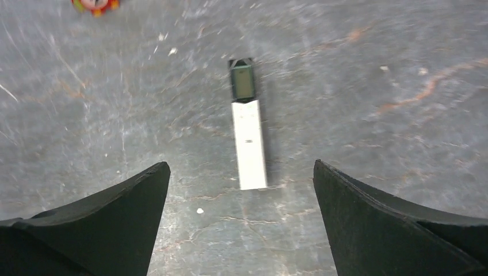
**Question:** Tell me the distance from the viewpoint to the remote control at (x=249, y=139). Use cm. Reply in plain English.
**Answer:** It's about 28.2 centimeters away.

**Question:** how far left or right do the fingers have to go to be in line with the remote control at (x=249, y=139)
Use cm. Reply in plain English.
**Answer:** About 0.9 centimeters right, I think.

